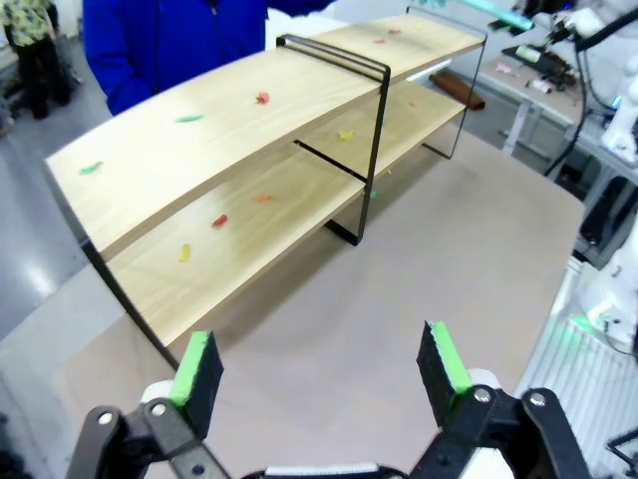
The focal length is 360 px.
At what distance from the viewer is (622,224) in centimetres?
146.6

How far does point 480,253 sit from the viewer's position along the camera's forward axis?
2.327ft

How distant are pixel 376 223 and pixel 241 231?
33.1cm

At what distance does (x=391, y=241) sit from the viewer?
0.719 metres

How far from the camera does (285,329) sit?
59.0 centimetres

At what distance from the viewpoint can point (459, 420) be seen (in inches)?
3.20

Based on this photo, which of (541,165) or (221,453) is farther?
(541,165)

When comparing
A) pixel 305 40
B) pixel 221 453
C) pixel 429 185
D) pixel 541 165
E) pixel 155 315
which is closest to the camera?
pixel 155 315

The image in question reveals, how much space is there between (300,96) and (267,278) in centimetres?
34.6

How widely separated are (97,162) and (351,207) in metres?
0.544

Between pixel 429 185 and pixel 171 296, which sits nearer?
pixel 171 296

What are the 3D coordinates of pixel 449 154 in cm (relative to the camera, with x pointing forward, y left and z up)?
(91.7, -35.2, 24.5)

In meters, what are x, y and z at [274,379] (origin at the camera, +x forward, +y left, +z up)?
(0.534, 0.069, -0.209)

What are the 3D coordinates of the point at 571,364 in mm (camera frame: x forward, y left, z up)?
(692, -611, -290)

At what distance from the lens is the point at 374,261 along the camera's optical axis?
2.251 ft

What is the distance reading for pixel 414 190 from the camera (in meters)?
0.821

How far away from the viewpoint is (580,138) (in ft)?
4.637

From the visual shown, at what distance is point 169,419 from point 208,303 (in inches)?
14.44

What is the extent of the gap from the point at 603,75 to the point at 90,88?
4571mm

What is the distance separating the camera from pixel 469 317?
0.616 metres

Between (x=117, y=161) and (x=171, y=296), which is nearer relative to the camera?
(x=117, y=161)

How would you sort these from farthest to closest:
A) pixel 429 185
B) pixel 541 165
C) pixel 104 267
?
1. pixel 541 165
2. pixel 429 185
3. pixel 104 267

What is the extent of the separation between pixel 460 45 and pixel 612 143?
1.404 metres
